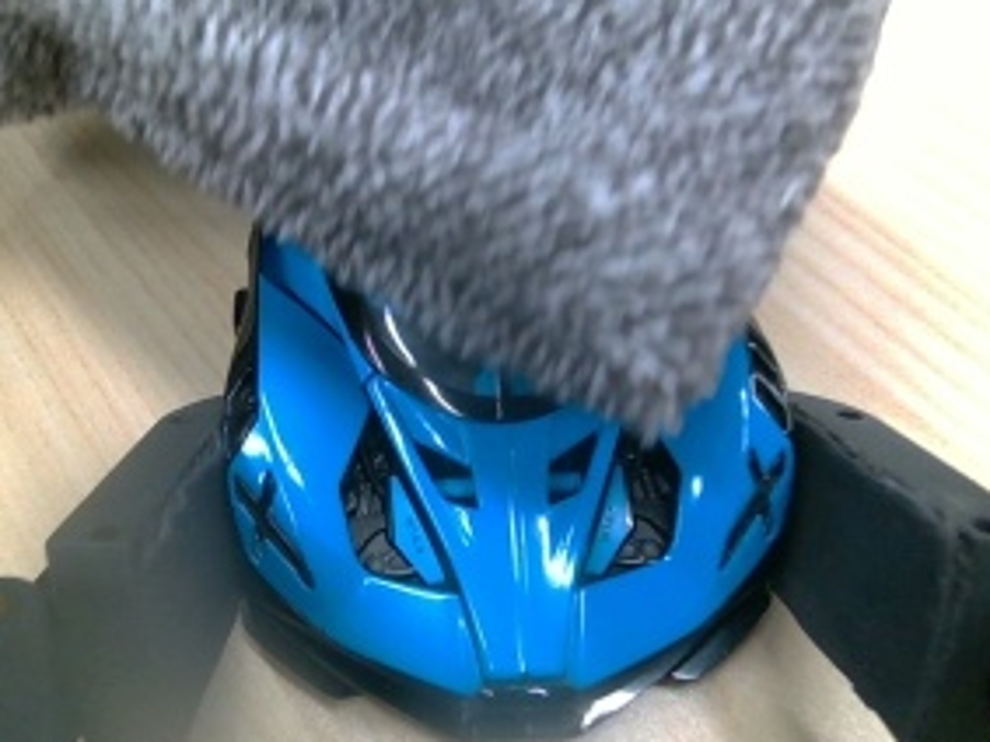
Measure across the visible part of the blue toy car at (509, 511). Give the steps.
Physical span ≈ 5.5 cm
Edges: (229, 458), (761, 560)
Apparent span = √((761 − 229)² + (560 − 458)²) = 542 px
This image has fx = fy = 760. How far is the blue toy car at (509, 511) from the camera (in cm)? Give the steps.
Distance = focal length × physical span ÷ apparent span = 760 × 5.5 ÷ 542 = 7.7 cm
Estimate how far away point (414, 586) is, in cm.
7.3
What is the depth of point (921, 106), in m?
0.150
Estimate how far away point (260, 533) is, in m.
0.076
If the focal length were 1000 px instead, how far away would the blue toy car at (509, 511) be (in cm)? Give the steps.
Distance = focal length × physical span ÷ apparent span = 1000 × 5.5 ÷ 542 = 10.1 cm
